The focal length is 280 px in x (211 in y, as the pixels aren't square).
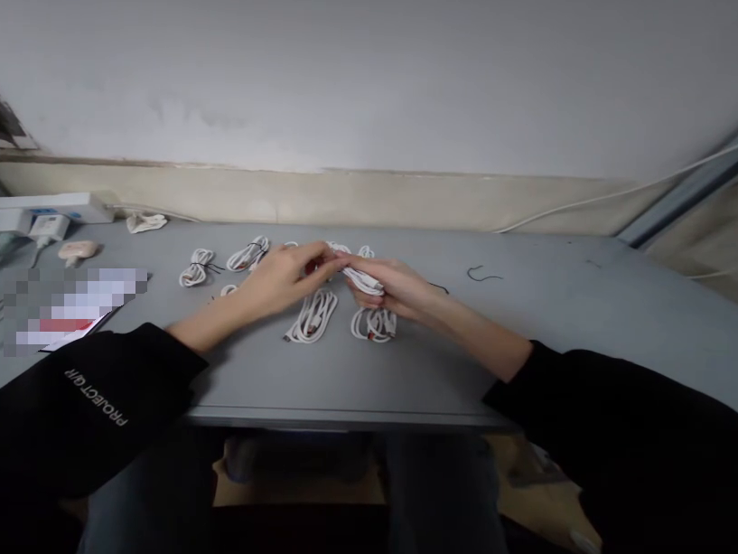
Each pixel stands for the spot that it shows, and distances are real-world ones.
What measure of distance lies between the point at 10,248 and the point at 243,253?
13.73 inches

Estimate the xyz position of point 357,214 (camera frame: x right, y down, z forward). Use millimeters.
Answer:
(-22, -151, 516)

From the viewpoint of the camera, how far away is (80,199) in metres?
0.341

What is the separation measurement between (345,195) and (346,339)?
0.322 m

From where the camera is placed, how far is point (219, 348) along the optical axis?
0.268 meters

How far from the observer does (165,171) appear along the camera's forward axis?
39.0 centimetres

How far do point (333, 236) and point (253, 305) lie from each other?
0.306 m

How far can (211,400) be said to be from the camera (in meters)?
0.226

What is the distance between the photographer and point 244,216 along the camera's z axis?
482 mm

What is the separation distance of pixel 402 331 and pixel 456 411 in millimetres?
99

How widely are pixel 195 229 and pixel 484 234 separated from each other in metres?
0.539

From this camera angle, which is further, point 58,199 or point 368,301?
point 58,199

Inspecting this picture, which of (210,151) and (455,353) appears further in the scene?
(210,151)

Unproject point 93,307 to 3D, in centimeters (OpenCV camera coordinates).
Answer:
(-33.0, 5.1, 28.3)

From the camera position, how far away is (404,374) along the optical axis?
0.285m

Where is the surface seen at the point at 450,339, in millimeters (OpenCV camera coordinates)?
(72, 75, 295)

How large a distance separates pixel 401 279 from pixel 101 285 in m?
0.357

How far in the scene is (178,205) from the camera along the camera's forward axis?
442mm

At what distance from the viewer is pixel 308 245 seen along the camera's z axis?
267mm

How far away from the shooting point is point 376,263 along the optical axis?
0.309 metres
